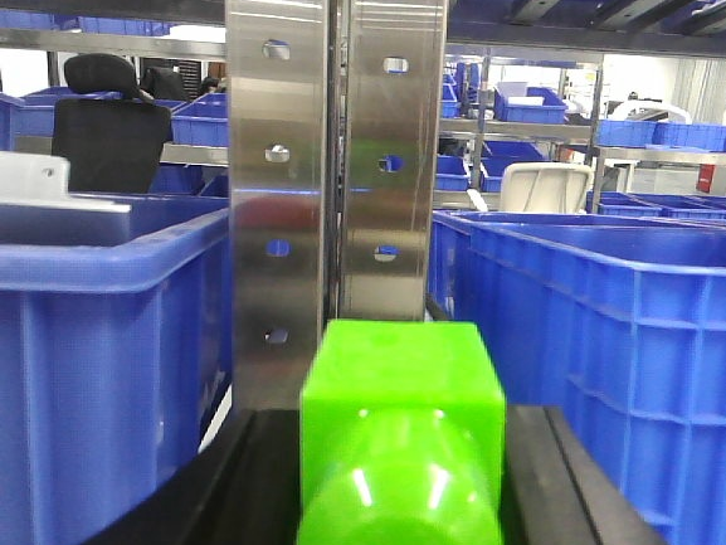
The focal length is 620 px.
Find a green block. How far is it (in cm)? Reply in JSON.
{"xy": [403, 481], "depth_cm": 7.9}
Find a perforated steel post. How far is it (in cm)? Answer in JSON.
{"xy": [371, 205], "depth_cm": 31.5}
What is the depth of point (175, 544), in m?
0.073
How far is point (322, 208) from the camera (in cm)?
30.9
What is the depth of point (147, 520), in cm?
7.8
